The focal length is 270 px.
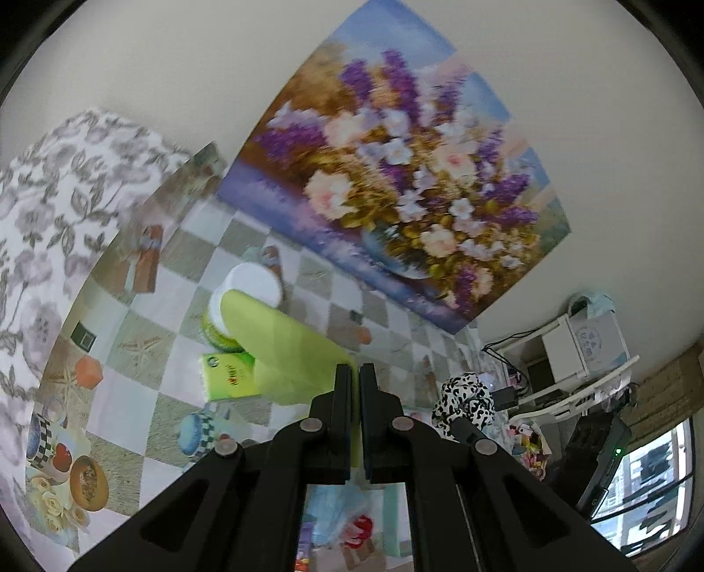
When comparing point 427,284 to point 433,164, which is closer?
point 433,164

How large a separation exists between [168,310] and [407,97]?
398 millimetres

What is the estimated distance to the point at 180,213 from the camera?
296 millimetres

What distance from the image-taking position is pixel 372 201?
39.2 cm

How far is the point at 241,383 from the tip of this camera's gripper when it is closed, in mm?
162

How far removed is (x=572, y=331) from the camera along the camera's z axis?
63.8 centimetres

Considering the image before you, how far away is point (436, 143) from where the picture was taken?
332mm

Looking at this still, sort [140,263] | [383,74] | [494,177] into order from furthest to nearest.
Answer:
[494,177], [383,74], [140,263]

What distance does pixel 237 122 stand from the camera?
34.5 centimetres

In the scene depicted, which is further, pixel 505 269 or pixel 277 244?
pixel 505 269

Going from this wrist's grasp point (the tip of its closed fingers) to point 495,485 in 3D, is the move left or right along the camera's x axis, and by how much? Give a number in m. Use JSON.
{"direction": "right", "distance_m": 0.035}

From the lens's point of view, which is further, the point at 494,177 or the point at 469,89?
the point at 494,177

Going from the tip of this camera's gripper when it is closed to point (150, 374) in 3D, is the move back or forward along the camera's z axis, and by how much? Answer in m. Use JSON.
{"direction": "forward", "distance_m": 0.072}

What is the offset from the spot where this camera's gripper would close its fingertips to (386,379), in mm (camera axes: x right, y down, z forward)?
(56, 86, 281)

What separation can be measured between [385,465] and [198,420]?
230 millimetres

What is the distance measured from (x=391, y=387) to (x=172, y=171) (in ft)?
1.60

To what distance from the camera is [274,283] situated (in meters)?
0.23

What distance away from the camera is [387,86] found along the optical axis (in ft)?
0.89

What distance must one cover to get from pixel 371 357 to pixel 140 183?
44.1 centimetres

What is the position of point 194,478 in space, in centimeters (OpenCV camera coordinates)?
(-3.9, 4.4, 4.9)

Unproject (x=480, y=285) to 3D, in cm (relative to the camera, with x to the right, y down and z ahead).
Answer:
(27.7, -3.6, 53.4)

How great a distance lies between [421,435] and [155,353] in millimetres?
259

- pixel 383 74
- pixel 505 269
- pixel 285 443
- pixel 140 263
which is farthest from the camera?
pixel 505 269

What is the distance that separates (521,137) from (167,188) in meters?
0.54

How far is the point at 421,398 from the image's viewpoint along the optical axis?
0.44m

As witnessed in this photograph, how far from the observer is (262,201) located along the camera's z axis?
1.217 ft

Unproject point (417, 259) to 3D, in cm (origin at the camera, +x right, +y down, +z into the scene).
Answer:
(11.9, -7.7, 47.3)
